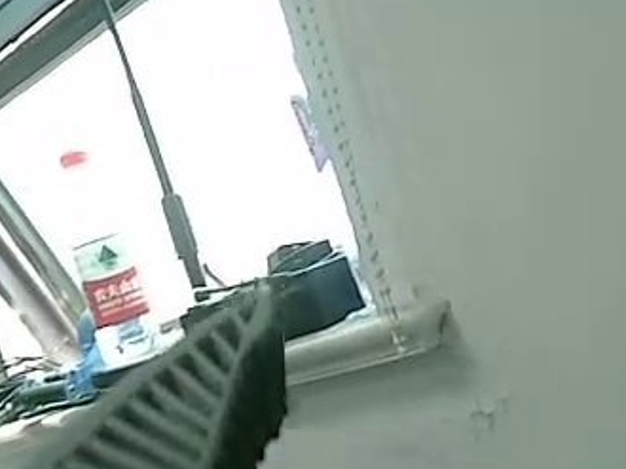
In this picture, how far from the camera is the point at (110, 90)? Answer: 110.3 centimeters
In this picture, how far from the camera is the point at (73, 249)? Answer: 93.0 centimeters
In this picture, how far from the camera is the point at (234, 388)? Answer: 10.3 centimeters
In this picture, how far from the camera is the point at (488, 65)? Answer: 58.3 centimeters
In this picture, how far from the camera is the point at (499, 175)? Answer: 59.3 centimeters
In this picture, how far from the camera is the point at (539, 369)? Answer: 59.8 centimeters
